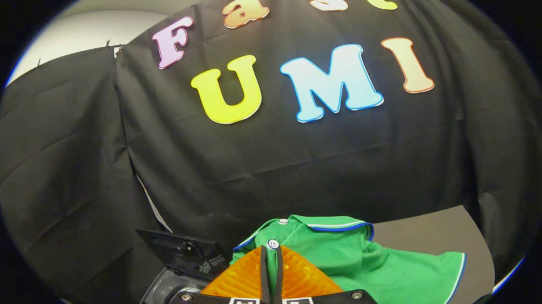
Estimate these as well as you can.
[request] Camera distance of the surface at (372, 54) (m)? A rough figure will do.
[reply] 0.59 meters
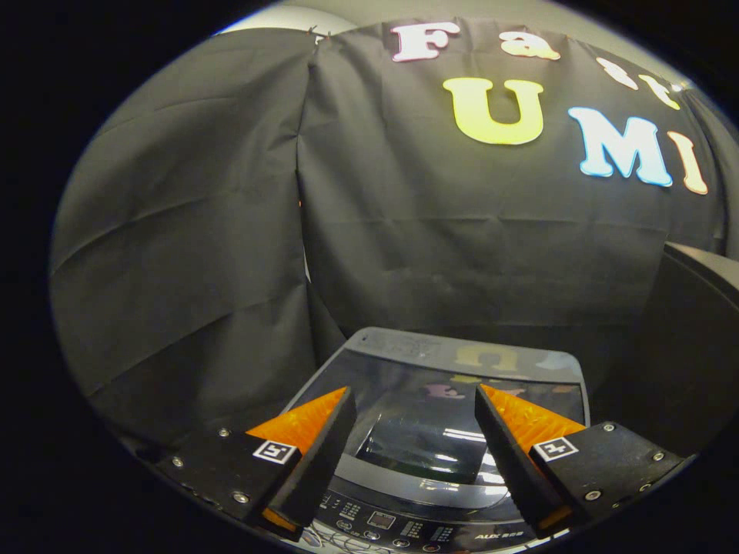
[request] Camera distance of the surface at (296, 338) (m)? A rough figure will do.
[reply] 0.73 meters
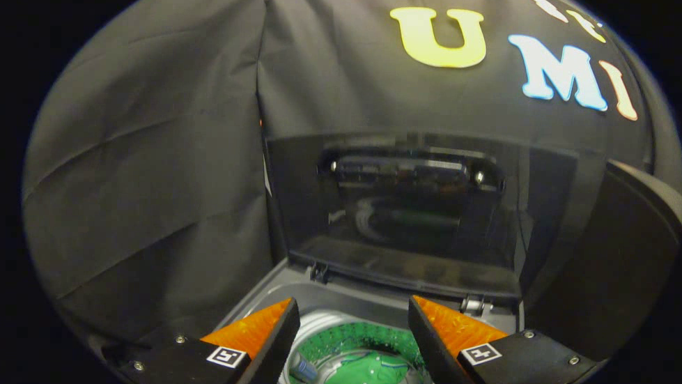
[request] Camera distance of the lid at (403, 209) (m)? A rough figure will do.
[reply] 0.24 meters
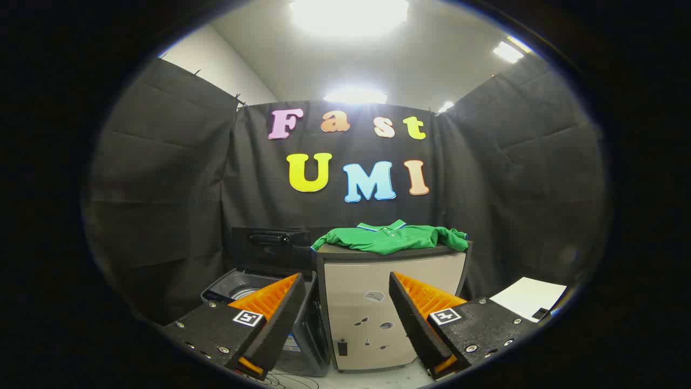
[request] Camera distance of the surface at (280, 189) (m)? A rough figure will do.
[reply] 1.15 meters
